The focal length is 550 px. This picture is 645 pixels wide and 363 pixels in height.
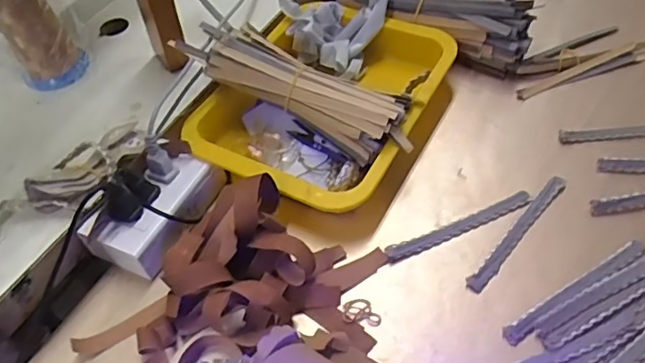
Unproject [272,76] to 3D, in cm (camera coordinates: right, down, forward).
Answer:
(-4.7, -9.8, 51.3)

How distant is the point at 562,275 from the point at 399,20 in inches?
12.38

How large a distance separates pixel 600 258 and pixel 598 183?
75 mm

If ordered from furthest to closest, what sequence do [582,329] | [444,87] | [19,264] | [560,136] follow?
[444,87] > [560,136] > [19,264] > [582,329]

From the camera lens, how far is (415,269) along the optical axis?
45.6 centimetres

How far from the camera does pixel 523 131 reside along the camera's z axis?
54.4 centimetres

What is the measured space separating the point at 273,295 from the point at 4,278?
0.730 ft

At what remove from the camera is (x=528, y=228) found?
46.7 cm

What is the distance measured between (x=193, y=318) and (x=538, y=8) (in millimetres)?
449

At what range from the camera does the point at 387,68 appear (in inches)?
24.01

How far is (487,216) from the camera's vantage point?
47.5cm

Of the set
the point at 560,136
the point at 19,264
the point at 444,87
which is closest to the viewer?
the point at 19,264

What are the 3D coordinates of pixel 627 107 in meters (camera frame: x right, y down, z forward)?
(0.301, -0.073, 0.544)

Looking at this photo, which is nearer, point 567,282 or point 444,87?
point 567,282

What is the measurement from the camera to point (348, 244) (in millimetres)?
483

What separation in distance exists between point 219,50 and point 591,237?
37.1 centimetres

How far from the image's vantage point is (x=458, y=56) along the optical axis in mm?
583

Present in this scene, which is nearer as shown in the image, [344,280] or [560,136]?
[344,280]

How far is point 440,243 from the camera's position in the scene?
467 millimetres

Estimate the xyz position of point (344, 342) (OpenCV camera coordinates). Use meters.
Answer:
(0.016, 0.119, 0.408)

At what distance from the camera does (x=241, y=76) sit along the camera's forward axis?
51.9 centimetres

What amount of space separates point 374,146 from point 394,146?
18 millimetres
